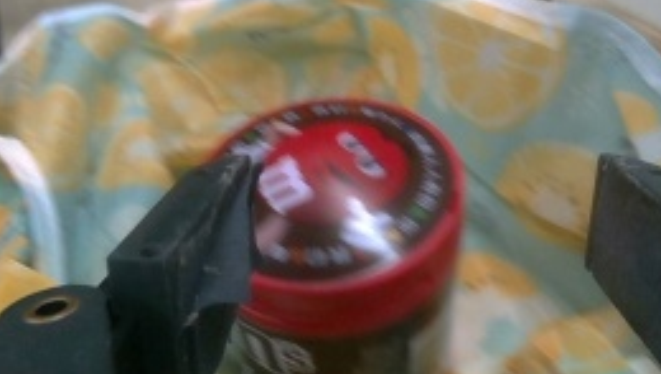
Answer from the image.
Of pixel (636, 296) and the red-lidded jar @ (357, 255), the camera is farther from the red-lidded jar @ (357, 255).
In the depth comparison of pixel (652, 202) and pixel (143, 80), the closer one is pixel (652, 202).
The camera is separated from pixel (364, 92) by 23.8 centimetres.
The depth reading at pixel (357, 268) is 11.3 centimetres.
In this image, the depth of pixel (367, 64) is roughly 24.0 centimetres.
